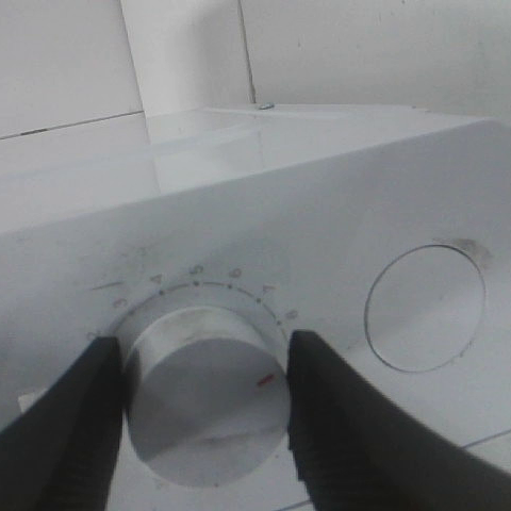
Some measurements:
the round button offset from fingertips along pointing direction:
2cm
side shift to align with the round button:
right: 6cm
